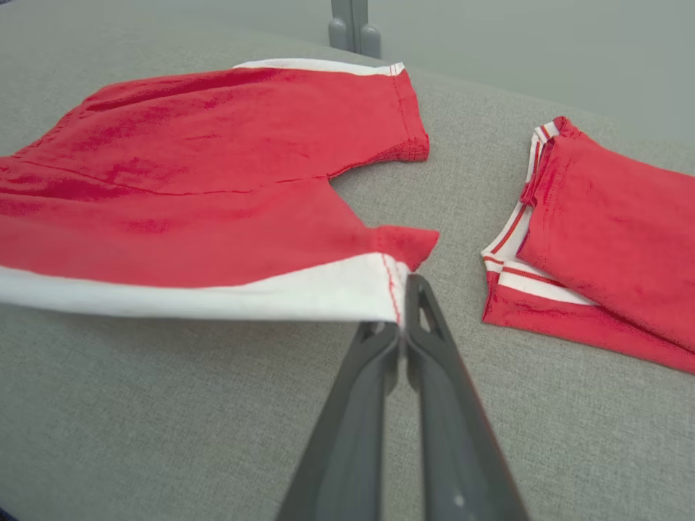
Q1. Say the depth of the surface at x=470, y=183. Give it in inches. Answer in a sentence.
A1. The range from the camera to the surface at x=470, y=183 is 11.7in.

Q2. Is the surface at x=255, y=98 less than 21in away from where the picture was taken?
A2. yes

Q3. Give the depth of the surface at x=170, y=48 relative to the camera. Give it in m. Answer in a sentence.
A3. Seen from the camera, the surface at x=170, y=48 lies at a depth of 0.431m.

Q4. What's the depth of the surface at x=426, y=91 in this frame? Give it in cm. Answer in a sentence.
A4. The estimated depth of the surface at x=426, y=91 from the camera is 37.2cm.

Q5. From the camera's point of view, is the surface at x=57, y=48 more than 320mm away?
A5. yes

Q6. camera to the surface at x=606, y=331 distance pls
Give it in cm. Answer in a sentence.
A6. From where the picture was taken, the surface at x=606, y=331 is about 22.2cm away.

